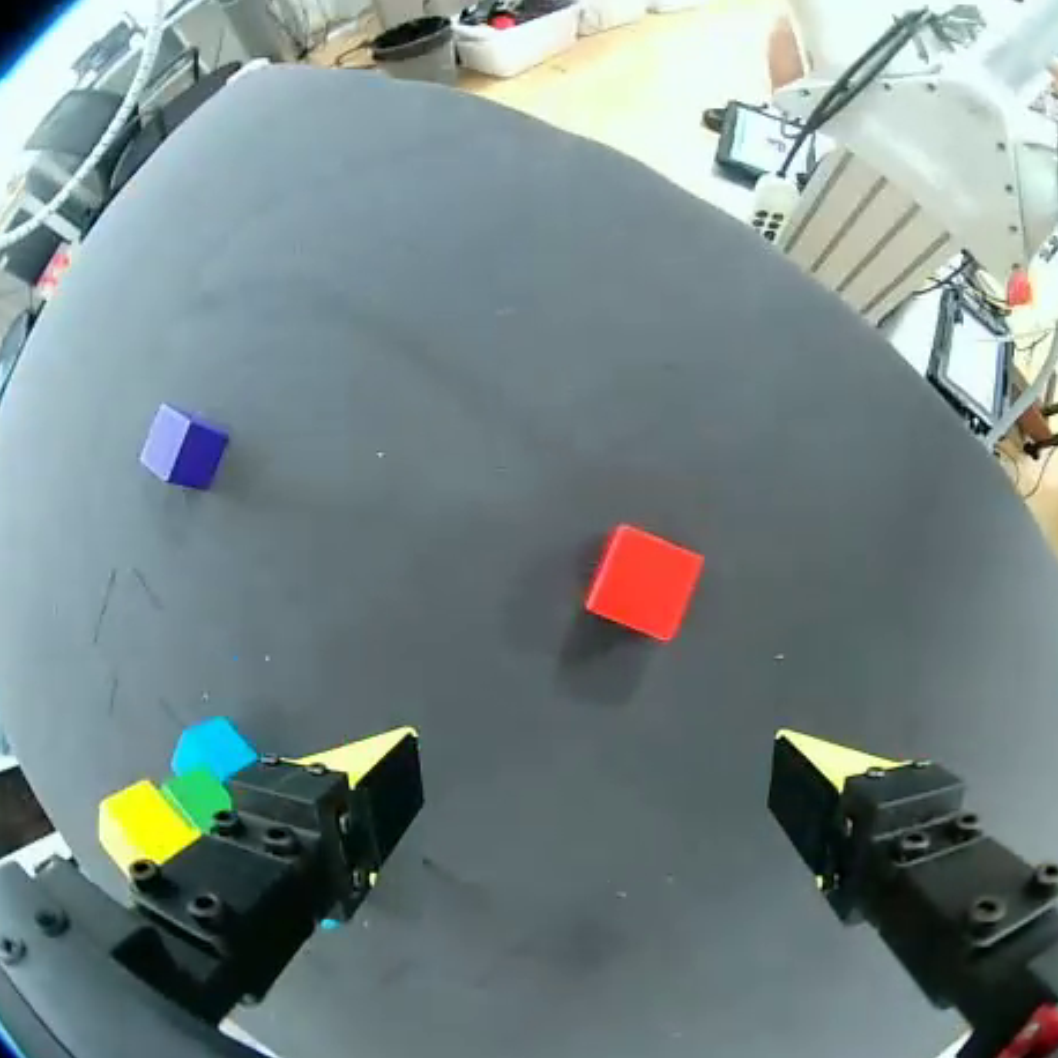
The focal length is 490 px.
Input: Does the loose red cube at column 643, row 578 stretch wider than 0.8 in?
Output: Yes
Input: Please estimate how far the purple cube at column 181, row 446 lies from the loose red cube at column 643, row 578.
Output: The distance of the purple cube at column 181, row 446 from the loose red cube at column 643, row 578 is about 8.1 in.
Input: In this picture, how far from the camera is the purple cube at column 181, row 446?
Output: In this image, the depth of the purple cube at column 181, row 446 is roughly 6.0 in.
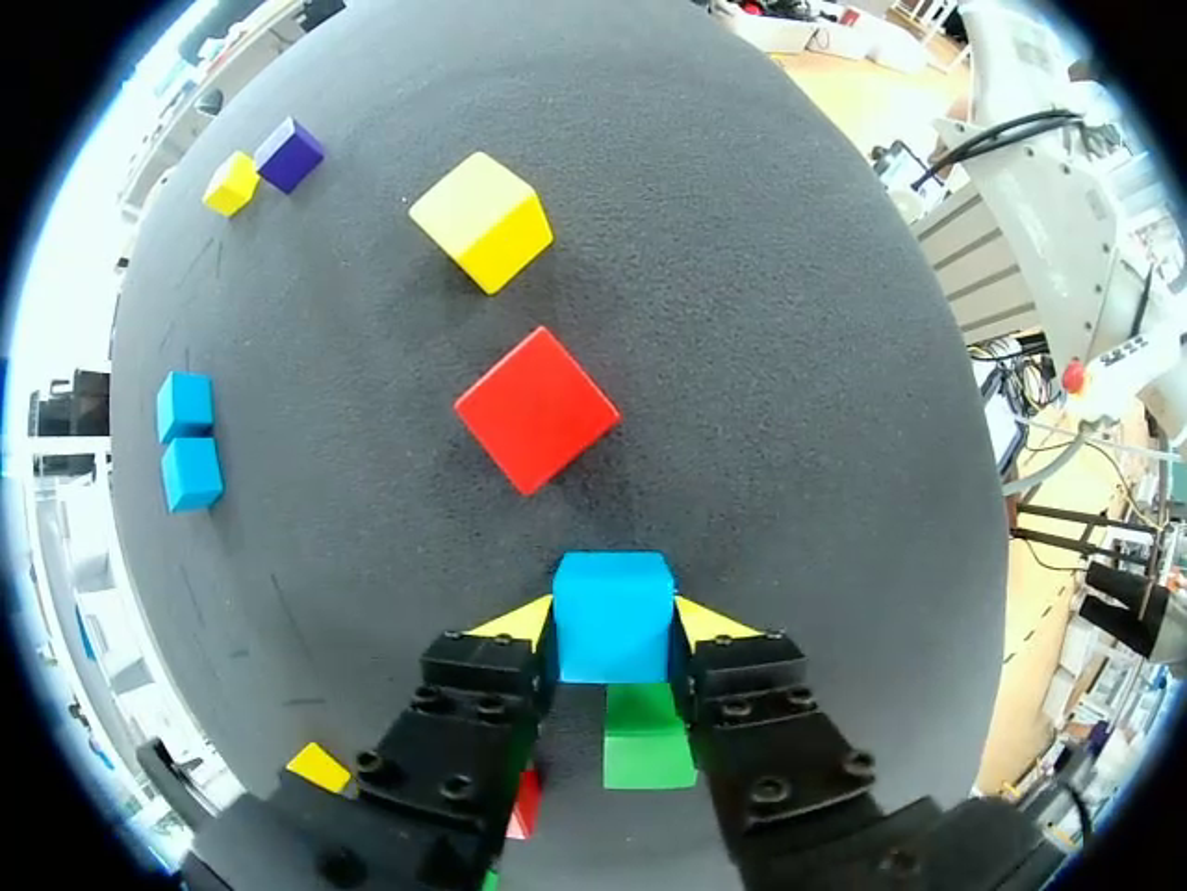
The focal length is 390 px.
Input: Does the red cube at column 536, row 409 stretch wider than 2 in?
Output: No
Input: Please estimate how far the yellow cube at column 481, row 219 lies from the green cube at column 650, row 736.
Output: The distance of the yellow cube at column 481, row 219 from the green cube at column 650, row 736 is about 6.0 in.
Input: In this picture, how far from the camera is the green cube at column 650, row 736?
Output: In this image, the depth of the green cube at column 650, row 736 is roughly 3.6 in.
